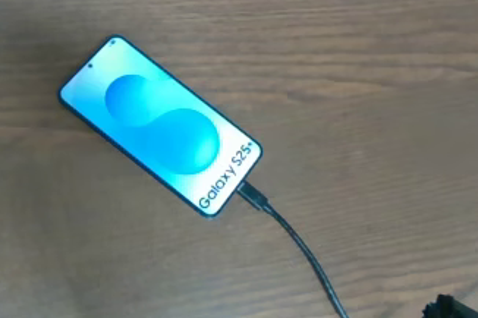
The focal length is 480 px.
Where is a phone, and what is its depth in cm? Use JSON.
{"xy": [169, 129], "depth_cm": 37.6}
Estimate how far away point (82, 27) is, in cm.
39.9
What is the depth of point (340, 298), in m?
0.368
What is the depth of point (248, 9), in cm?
43.3
